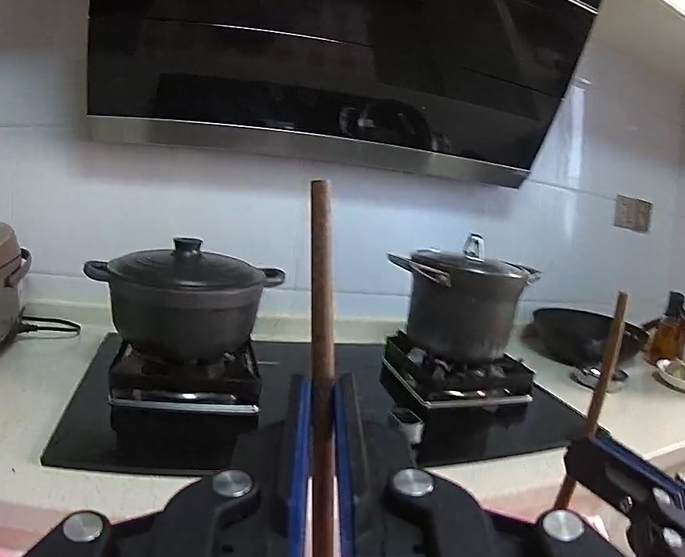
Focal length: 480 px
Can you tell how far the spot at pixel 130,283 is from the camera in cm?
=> 58.9 cm
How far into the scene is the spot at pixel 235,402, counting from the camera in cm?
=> 64.1 cm
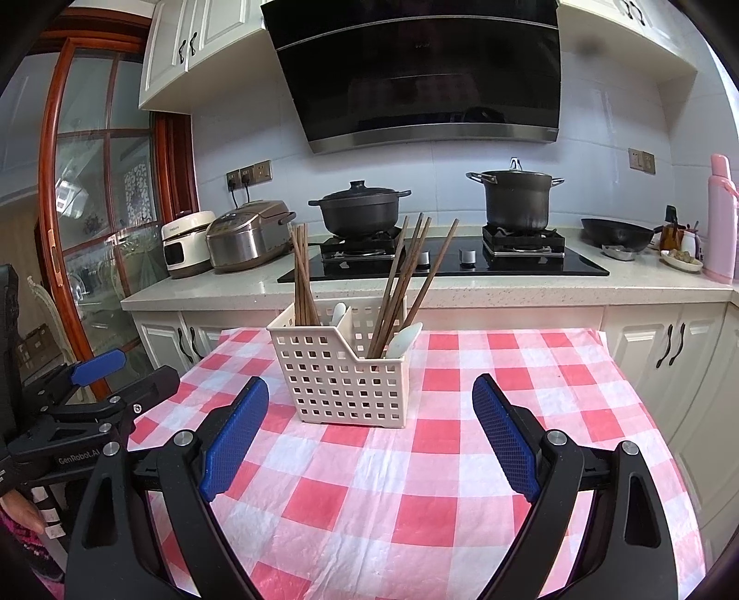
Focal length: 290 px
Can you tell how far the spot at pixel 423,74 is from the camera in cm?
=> 65.3 cm
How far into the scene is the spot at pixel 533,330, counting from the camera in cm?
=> 50.2 cm
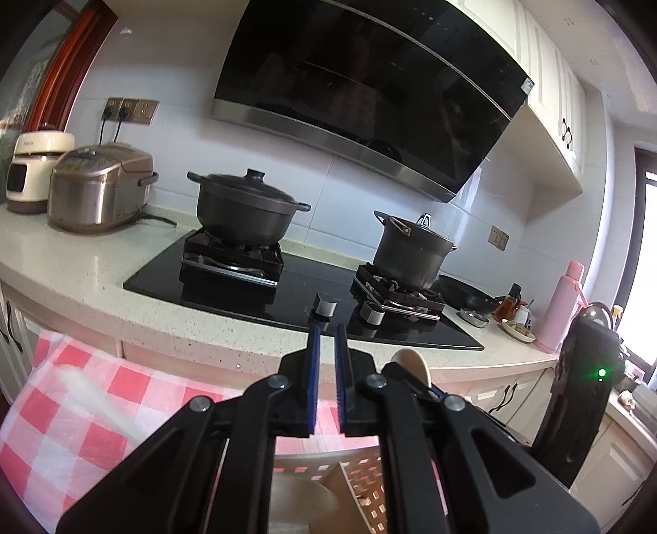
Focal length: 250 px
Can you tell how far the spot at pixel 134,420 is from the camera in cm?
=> 20.2 cm
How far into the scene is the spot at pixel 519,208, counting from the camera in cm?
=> 111.7 cm
